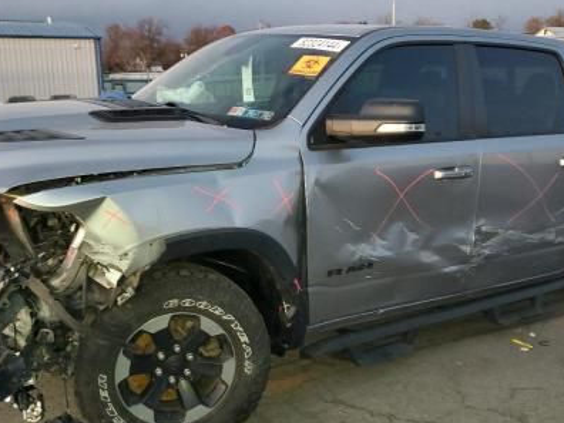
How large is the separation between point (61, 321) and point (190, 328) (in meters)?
0.53

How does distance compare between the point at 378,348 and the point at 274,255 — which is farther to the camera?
the point at 378,348

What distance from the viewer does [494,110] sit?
13.8 ft

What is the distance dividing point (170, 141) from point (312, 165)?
0.68 m

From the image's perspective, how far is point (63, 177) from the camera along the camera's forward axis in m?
2.77

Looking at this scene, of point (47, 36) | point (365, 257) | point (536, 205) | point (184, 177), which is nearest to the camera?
point (184, 177)

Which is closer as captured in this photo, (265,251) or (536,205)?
(265,251)

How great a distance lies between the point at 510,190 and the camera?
13.7 feet

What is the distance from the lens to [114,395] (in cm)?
301

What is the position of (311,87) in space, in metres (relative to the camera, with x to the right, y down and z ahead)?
(0.14, -0.59, 3.55)

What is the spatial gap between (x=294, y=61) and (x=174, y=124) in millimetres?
779

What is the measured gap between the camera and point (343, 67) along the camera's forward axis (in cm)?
360

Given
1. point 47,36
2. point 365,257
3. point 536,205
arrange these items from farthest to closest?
1. point 47,36
2. point 536,205
3. point 365,257

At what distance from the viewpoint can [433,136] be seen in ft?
12.8

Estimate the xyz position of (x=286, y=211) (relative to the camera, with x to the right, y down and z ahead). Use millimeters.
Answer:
(23, 1, 3301)

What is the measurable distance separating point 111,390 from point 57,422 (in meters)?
0.24

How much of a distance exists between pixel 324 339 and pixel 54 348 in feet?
4.61

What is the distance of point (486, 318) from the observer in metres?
4.95

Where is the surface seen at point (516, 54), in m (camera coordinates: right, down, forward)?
(1.43, -0.95, 4.47)

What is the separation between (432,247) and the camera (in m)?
3.89

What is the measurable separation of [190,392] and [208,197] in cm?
87

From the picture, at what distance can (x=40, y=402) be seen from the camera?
2.91m
